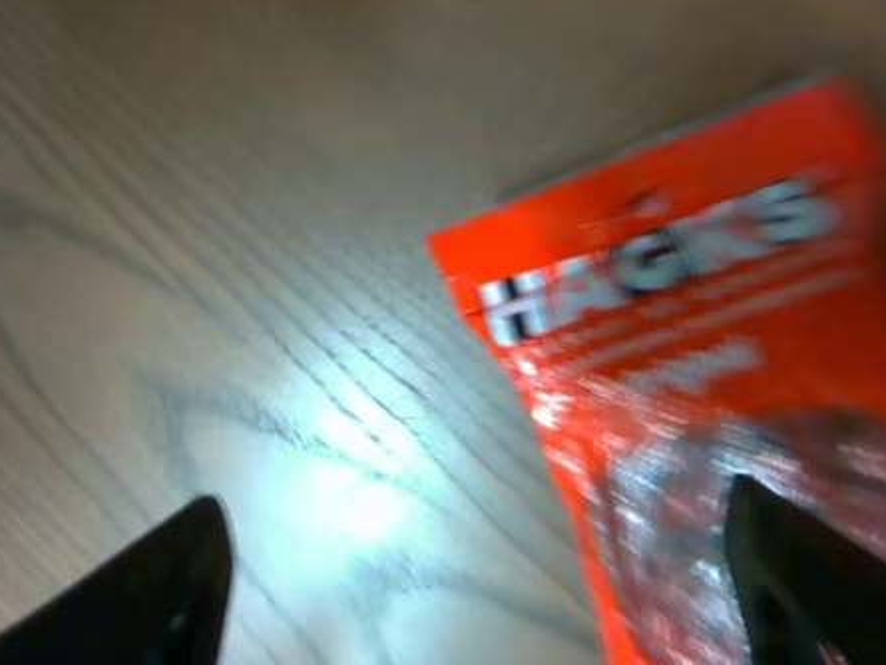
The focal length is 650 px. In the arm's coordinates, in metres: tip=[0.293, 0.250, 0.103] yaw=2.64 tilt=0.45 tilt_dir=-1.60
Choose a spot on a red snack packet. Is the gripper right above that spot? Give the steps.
Red snack packet: at (675, 287)
Spot straight below the gripper: (526, 424)
Offset right in the picture ≈ 0.038 m
Offset up in the picture ≈ 0.037 m
Picture right, in the arm's axes = (cos(yaw), sin(yaw)) = (cos(2.64), sin(2.64)) = (-0.877, 0.481)
Picture up, in the arm's axes = (-sin(yaw), cos(yaw)) = (-0.481, -0.877)
Move = offset right × picture right + offset up × picture up = 0.038 × (-0.877, 0.481) + 0.037 × (-0.481, -0.877) = (-0.051, -0.014) m
Target = tip + move = (0.293, 0.250) + (-0.051, -0.014) = (0.242, 0.236) m
Length of the move = √((-0.051)² + (-0.014)²) = 0.053 m
Lined up (within 0.02 m)? 0.053 ≥ 0.02, so no
